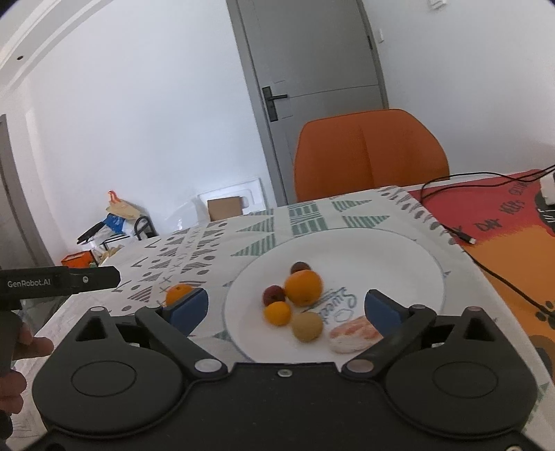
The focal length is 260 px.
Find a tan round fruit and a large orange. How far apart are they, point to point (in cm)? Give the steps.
Tan round fruit: at (307, 326), depth ≈ 21.1 cm
Large orange: at (304, 287), depth ≈ 24.9 cm
Offset across the image ≈ 2.6 cm
Depth offset = 24.9 - 21.1 = 3.8 cm
Straight-line distance = √(offset across the image² + depth offset²) = √(2.6² + 3.8²) = 4.6 cm
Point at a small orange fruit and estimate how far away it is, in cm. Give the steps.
Location: (278, 313)
Opposite edges: (263, 315), (292, 313)
Size in pixels = √((292 - 263)² + (315 - 313)²) = 29 px
Physical size ≈ 2.7 cm
Depth = focal length · physical size / size in pixels = 260 · 2.7 / 29 = 24.2 cm
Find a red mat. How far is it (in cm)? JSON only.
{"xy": [503, 215], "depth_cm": 31.9}
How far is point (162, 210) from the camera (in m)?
1.849
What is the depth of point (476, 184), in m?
0.437
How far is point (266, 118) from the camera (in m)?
1.581
